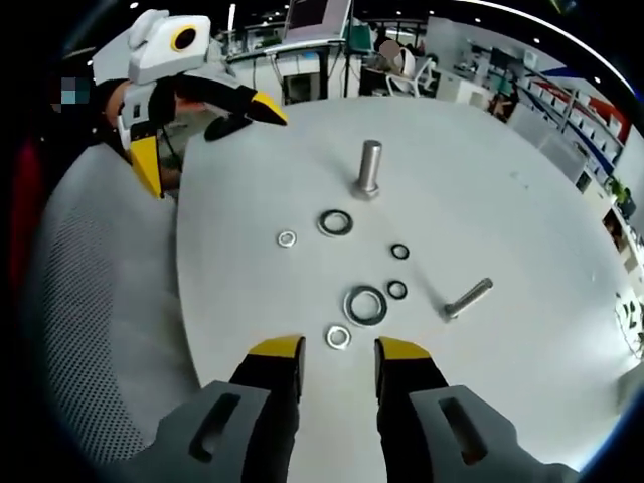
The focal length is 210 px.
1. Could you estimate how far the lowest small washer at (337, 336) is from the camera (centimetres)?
14.7cm
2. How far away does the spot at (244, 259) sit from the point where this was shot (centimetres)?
18.5cm
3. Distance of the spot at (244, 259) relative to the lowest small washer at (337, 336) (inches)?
4.2in
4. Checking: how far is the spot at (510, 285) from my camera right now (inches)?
6.6in
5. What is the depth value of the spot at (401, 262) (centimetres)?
18.5cm
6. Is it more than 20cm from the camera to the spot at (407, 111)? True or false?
true
